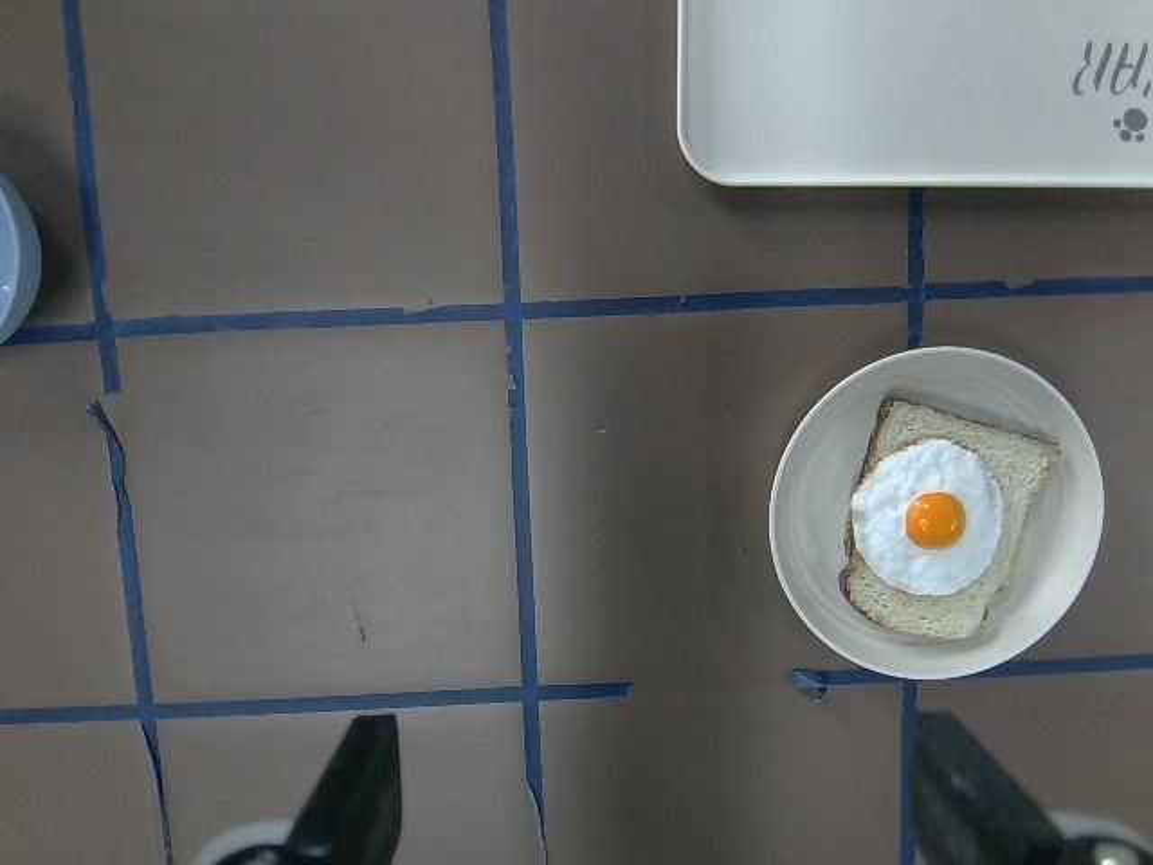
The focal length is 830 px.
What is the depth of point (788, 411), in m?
0.508
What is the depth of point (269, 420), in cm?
50.4
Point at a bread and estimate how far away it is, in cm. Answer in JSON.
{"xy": [1018, 460], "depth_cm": 49.4}
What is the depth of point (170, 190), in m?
0.485
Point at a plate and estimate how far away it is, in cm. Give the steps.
Location: (970, 382)
Edges: (770, 512), (1103, 512)
Span in the image = 1103 - 770 = 333 px
Actual span ≈ 19.7 cm
Distance from the camera = focal length * actual span / span in the image = 830 * 19.7 / 333 = 49.1 cm
